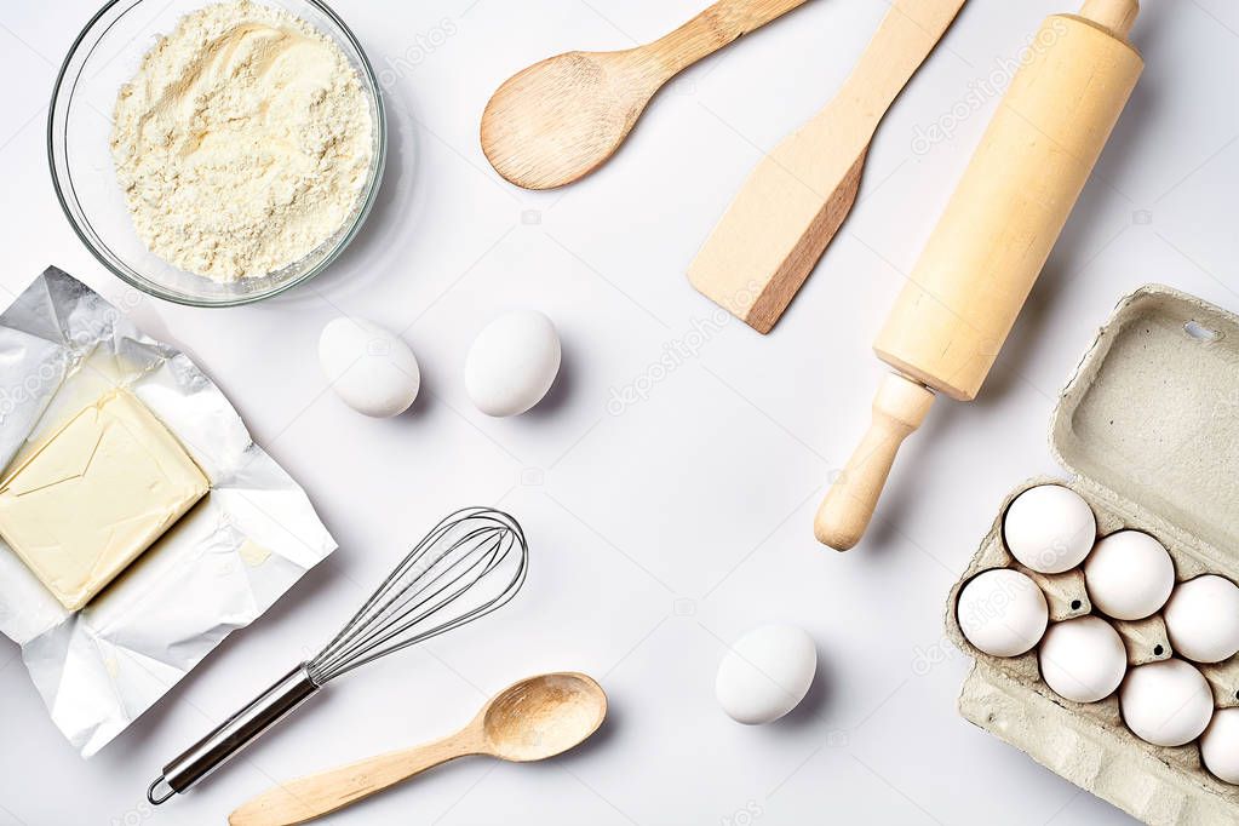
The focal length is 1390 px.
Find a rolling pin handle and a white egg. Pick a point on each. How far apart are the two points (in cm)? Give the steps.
Rolling pin handle: pixel (871, 462), depth ≈ 70.6 cm
White egg: pixel (512, 363), depth ≈ 71.0 cm
Difference in the image plane ≈ 19.0 cm
Depth difference = 71.0 − 70.6 = 0.4 cm
Total distance = √(difference in the image plane² + depth difference²) = √(19.0² + 0.4²) = 19.0 cm
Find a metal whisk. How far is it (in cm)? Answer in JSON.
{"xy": [380, 626], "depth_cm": 75.9}
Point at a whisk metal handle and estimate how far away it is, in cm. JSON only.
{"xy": [233, 734], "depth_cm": 73.1}
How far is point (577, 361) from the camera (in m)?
0.757
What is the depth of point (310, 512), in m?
0.745
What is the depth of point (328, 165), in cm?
72.4
